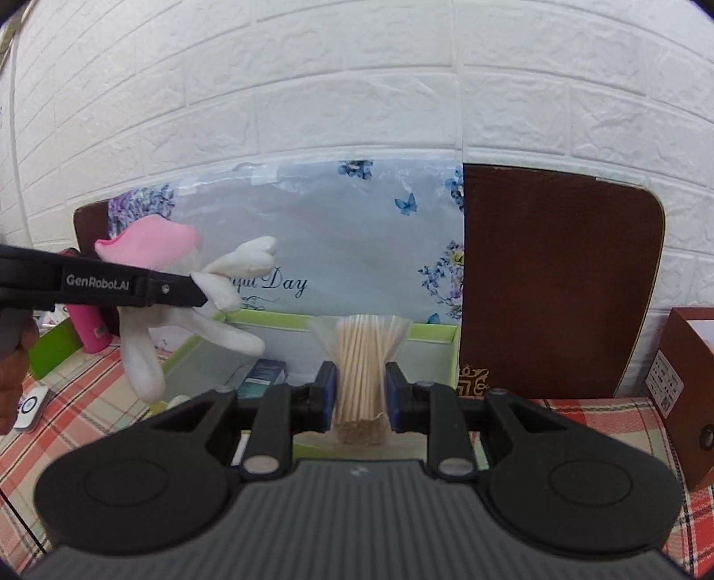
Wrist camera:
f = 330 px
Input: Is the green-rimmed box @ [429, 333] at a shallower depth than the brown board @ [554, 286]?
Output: no
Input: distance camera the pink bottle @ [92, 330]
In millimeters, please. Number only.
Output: 459
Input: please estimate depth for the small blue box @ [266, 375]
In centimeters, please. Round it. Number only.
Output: 37
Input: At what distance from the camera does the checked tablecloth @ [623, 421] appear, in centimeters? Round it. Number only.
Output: 25
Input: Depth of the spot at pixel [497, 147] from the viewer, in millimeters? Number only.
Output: 255
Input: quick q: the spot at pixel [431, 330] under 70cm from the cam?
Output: yes
